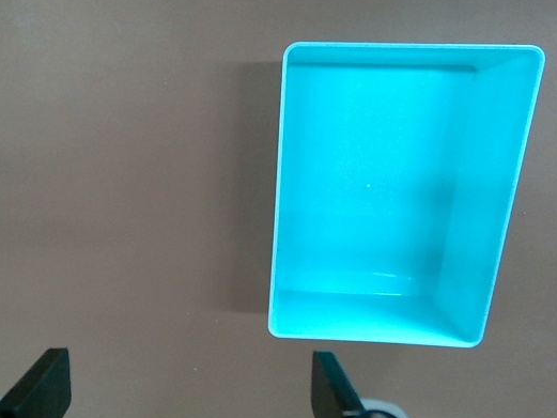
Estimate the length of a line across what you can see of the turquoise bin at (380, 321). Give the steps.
Physical size ~ 25.6 cm
Edge pixels: (276, 184), (513, 198)
Size in the image = sqrt((513 - 276)**2 + (198 - 184)**2) = 237 px
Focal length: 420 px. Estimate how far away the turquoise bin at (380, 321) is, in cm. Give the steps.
Depth = focal length * physical size / size in the image = 420 * 25.6 / 237 = 45.4 cm
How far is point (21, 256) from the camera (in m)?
0.588
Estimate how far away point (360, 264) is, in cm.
55.3
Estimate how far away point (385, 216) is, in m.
0.533
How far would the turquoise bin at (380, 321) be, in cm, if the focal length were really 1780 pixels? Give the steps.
Depth = focal length * physical size / size in the image = 1780 * 25.6 / 237 = 192.3 cm
